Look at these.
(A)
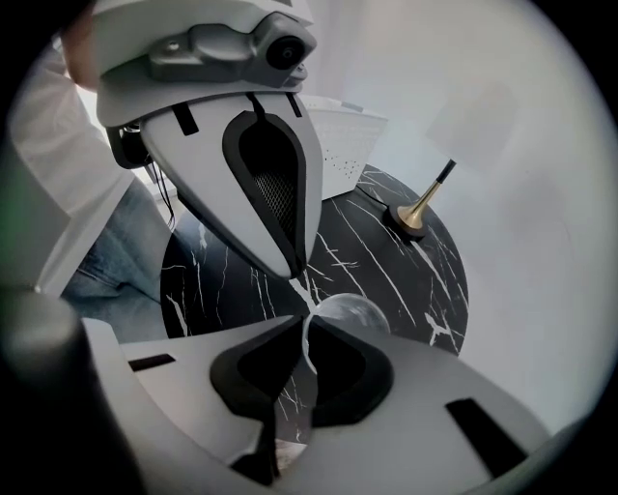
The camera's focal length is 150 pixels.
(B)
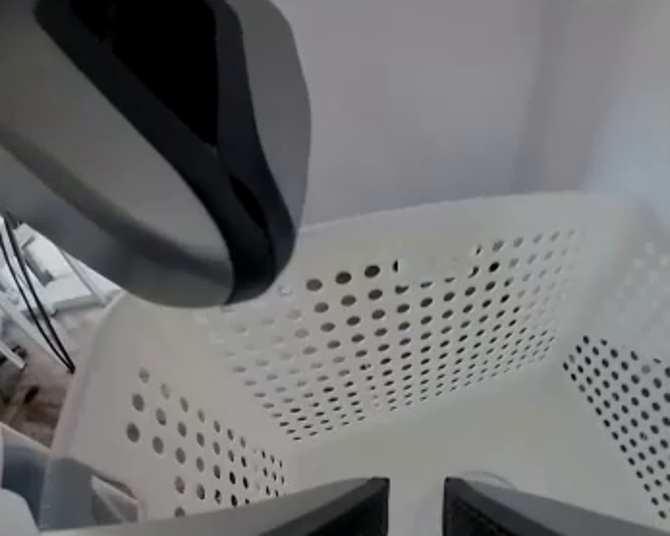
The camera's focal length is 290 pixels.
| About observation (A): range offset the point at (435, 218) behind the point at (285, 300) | 18.2 centimeters. |
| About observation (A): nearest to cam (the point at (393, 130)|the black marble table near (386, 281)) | The black marble table near (386, 281). |
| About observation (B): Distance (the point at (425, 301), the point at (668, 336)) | 19.2 centimeters. |
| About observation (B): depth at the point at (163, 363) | 16.8 centimeters. |
